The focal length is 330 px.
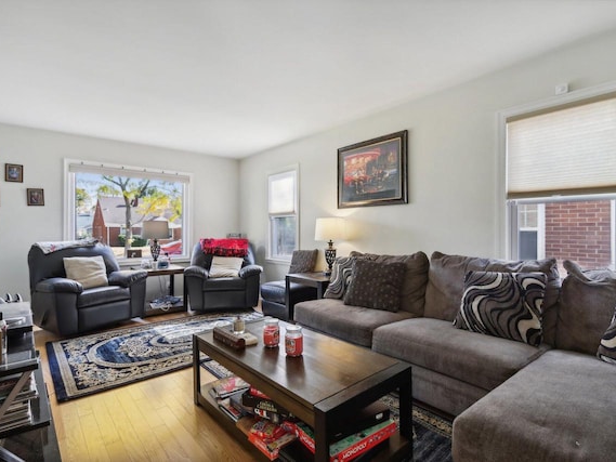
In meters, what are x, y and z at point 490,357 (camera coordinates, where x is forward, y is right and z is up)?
(1.73, 0.94, -0.65)

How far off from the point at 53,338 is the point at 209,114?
2.77 meters

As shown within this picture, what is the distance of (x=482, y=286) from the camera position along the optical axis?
2.16m

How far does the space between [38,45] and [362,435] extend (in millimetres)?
3081

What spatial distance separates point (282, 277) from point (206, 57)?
10.4 ft

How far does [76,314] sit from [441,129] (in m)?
3.90

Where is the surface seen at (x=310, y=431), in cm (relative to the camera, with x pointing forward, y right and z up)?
(151, 1, -91)

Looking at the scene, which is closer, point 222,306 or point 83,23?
point 83,23

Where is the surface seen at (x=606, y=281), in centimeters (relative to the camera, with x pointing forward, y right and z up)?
(188, 167, -28)

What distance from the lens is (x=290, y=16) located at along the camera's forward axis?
2.00 m

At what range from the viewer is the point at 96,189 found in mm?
4556

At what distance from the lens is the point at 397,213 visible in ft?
11.2

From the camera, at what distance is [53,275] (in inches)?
141

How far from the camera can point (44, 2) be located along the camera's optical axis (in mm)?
1836

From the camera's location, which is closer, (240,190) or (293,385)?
(293,385)

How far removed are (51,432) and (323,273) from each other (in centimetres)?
268

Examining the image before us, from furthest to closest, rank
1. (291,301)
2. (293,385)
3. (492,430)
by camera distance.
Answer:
(291,301) → (293,385) → (492,430)

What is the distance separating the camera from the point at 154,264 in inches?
176

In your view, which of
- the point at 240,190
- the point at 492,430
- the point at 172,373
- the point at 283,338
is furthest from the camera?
the point at 240,190

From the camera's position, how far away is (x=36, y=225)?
4027 millimetres

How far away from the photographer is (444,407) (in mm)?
1894

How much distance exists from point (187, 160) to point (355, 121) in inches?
111

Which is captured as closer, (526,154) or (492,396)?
(492,396)
